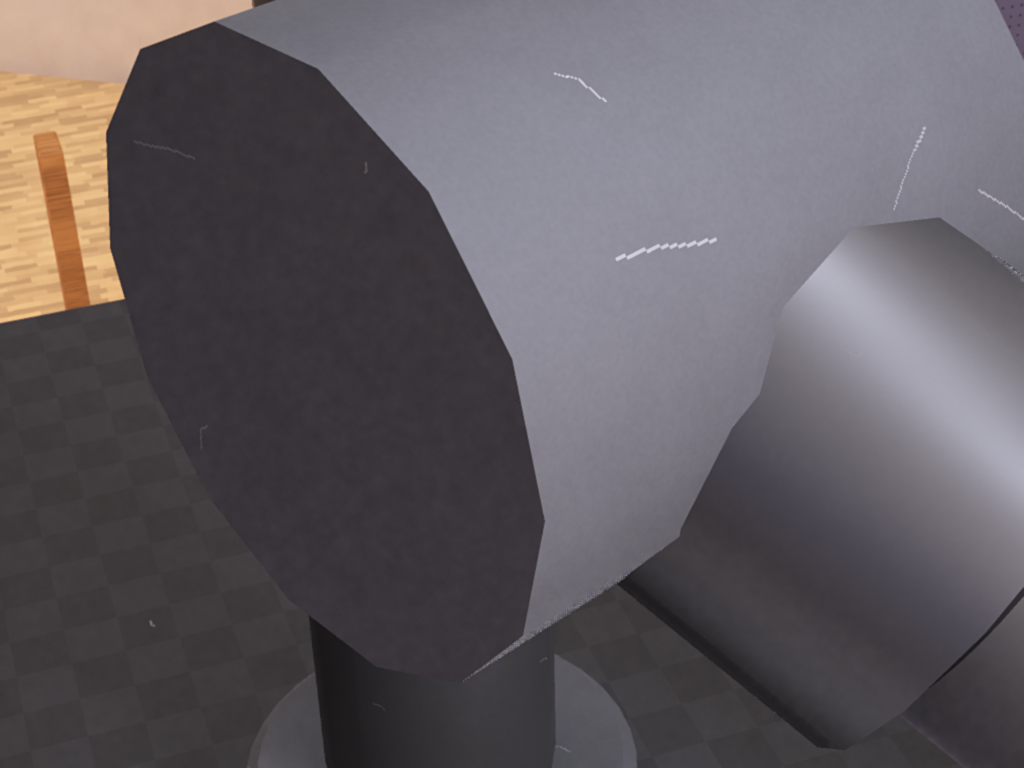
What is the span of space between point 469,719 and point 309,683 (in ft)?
0.304

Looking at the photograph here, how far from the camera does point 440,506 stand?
0.218 m

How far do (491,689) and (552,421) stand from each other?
301 mm

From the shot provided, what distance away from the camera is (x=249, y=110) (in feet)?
0.703

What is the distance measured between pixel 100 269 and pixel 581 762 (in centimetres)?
228.7

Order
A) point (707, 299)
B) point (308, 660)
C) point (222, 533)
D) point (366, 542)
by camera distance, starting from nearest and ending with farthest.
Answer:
point (707, 299) < point (366, 542) < point (308, 660) < point (222, 533)

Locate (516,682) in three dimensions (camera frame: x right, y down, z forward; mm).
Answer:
(1, 80, 494)

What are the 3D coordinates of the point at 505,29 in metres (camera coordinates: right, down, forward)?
(-0.001, -0.041, 0.212)

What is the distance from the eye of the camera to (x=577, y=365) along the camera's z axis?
20.1 cm

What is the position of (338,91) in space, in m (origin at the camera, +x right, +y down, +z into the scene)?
(-0.019, -0.031, 0.199)

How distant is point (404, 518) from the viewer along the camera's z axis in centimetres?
22.5

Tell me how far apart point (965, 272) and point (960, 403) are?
20 mm

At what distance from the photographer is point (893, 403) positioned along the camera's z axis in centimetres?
22.0

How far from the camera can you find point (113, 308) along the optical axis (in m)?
0.826

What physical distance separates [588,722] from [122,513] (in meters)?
0.232

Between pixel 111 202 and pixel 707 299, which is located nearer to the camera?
pixel 707 299

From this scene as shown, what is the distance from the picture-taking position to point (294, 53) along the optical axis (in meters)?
0.204

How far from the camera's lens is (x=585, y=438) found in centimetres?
20.4

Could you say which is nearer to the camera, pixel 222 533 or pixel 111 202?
pixel 111 202

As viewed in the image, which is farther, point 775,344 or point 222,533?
point 222,533

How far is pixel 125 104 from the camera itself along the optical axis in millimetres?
237

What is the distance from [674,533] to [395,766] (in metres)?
0.291

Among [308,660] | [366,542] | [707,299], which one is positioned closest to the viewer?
[707,299]
